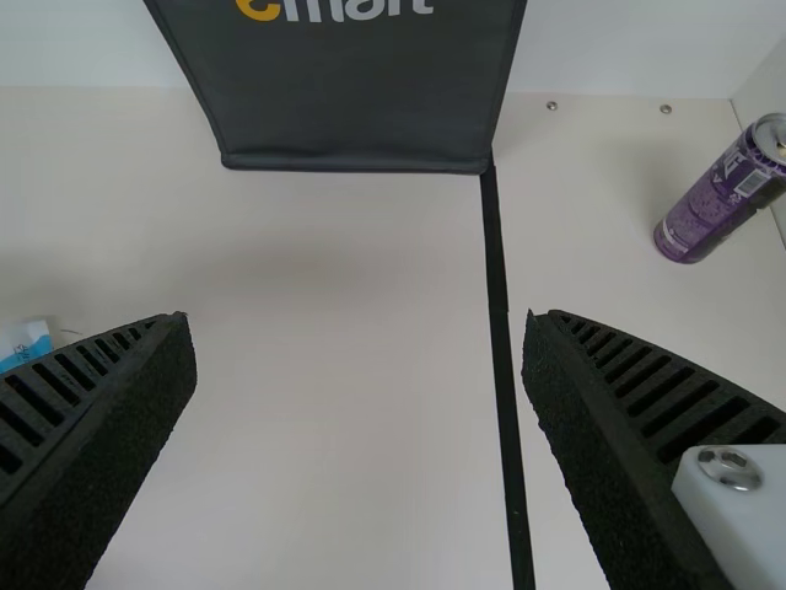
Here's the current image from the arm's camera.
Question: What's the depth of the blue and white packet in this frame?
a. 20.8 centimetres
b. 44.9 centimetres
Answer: b.

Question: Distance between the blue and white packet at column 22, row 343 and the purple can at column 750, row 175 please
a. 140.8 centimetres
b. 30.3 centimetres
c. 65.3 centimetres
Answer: c.

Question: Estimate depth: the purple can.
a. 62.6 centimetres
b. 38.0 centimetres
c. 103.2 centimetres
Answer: b.

